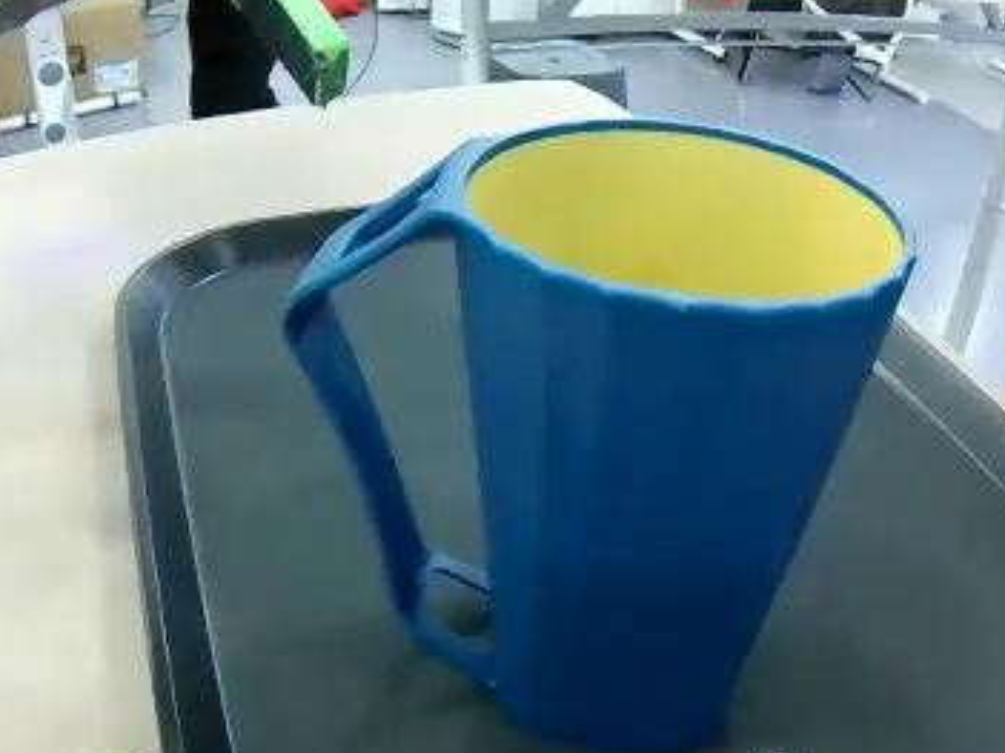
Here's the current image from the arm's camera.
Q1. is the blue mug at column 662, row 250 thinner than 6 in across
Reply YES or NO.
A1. YES

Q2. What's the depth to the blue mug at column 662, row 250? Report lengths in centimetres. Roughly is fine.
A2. about 20 cm

